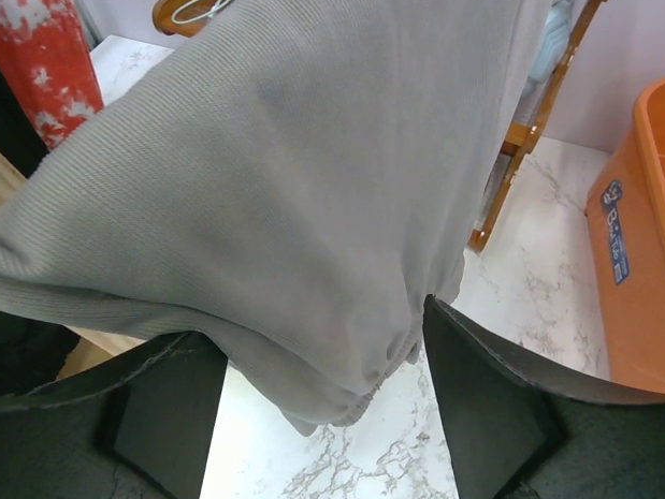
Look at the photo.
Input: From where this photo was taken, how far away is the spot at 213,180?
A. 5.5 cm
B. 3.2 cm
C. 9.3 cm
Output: C
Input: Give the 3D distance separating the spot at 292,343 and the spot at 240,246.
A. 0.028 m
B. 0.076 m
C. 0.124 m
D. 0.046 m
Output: D
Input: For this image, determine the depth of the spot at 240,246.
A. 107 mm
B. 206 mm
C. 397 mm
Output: A
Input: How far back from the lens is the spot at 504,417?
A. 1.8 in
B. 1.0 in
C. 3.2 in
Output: C
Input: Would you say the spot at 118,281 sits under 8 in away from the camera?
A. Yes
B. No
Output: A
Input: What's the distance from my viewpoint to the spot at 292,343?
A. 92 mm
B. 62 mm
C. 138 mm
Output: C
